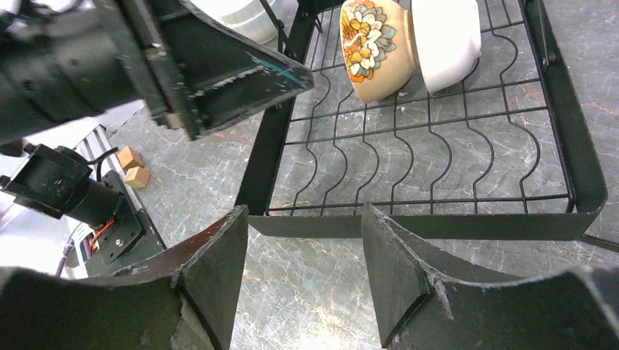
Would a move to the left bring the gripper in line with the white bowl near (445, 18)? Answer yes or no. No
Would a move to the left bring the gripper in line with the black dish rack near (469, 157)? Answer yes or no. No
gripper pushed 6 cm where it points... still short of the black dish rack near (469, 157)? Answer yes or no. Yes
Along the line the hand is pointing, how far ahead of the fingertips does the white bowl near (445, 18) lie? That'd be 8.1 in.
